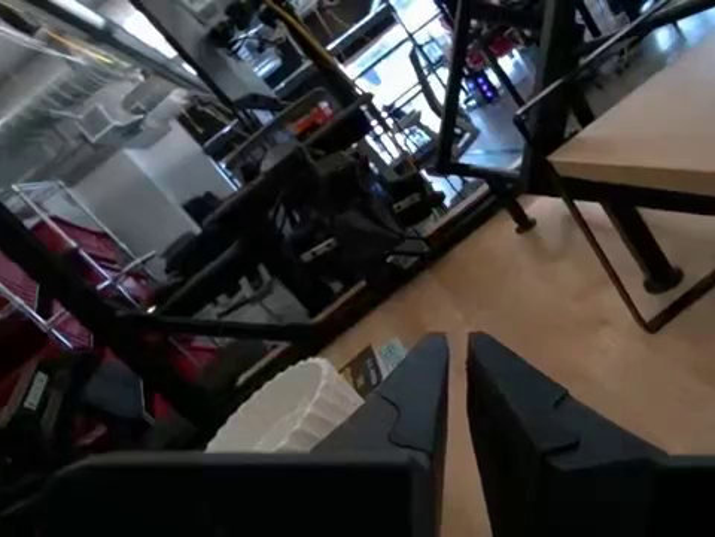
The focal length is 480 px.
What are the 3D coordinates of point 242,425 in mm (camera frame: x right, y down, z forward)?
(-87, 120, 376)

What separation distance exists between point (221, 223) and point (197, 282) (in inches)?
5.74

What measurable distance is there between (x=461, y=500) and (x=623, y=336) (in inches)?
6.58

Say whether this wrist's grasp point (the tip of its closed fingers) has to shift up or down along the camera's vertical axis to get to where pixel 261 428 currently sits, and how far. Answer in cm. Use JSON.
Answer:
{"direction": "down", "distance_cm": 10.2}

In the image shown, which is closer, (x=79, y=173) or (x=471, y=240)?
(x=471, y=240)

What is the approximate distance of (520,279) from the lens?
516 mm

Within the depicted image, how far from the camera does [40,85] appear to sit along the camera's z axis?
439.4 centimetres

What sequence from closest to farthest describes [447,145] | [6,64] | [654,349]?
[654,349], [447,145], [6,64]

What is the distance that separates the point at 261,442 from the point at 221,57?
1078 mm

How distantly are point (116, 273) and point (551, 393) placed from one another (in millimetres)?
3104

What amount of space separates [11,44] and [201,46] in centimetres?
396.8

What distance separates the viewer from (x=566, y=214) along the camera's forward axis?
566mm

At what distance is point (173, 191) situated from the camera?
467.2 centimetres

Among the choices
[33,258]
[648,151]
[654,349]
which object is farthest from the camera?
[33,258]

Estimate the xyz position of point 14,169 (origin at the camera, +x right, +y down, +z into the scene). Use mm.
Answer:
(-3028, -878, 4573)

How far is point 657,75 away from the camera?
0.275 metres

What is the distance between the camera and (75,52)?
4.134 meters

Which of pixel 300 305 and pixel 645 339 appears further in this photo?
pixel 300 305

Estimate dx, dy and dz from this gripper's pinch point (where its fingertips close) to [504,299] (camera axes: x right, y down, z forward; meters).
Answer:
(0.136, 0.014, 0.398)

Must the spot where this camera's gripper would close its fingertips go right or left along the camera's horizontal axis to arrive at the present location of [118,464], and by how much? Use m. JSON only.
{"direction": "left", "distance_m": 0.039}

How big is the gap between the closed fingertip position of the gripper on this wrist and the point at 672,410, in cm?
23.2

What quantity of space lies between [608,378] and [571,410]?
29.2cm

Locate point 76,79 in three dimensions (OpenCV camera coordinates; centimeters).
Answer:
(-245.5, -165.9, 448.7)

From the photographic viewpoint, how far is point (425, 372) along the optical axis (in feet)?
0.268

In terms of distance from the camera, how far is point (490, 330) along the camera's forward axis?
1.547 feet

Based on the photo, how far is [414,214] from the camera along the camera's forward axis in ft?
2.029

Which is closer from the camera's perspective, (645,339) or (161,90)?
(645,339)
